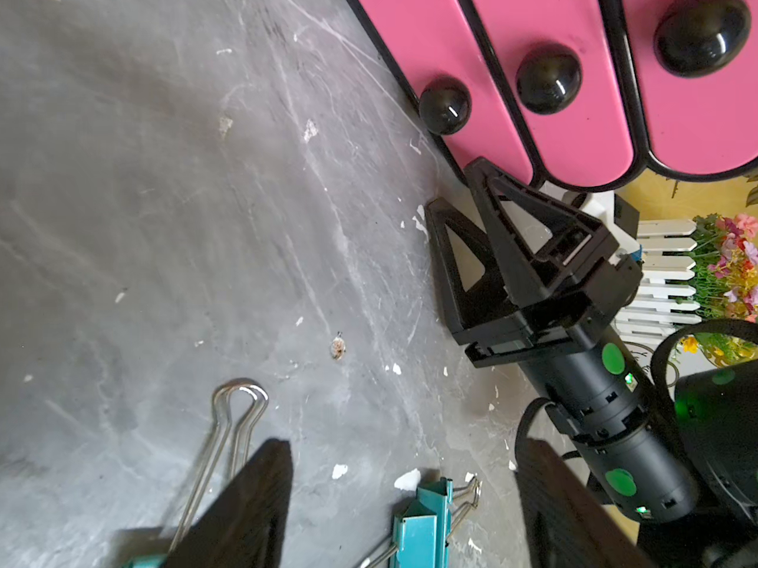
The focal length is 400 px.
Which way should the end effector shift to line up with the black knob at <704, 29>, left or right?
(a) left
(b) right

b

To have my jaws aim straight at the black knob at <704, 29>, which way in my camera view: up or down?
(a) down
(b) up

b

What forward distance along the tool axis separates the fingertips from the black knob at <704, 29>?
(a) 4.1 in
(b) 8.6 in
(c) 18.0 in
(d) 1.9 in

a

